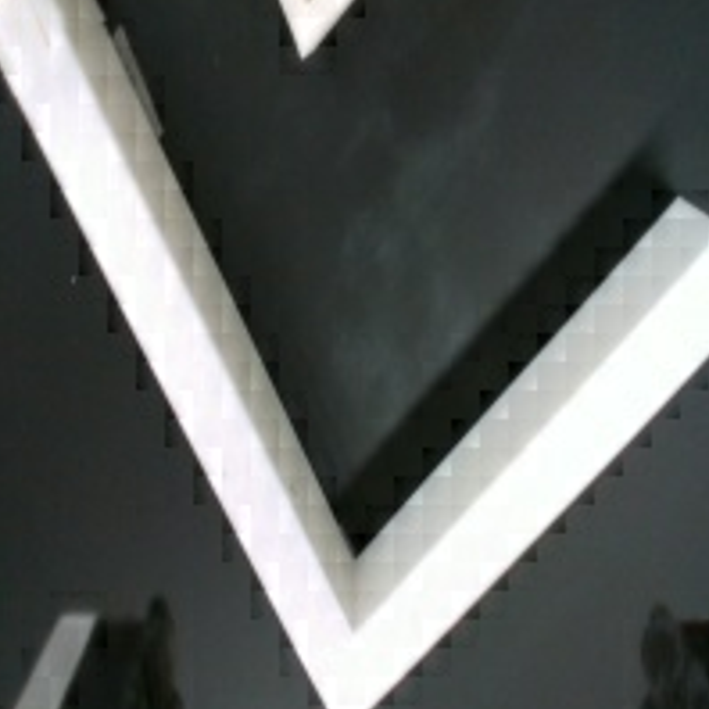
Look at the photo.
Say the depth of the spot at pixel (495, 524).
20.0 cm
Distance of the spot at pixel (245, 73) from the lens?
20.1 cm
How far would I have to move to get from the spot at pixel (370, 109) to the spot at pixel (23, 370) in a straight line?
14.5 cm
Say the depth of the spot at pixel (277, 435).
20.9 cm
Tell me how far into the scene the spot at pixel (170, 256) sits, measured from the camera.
18.4 cm
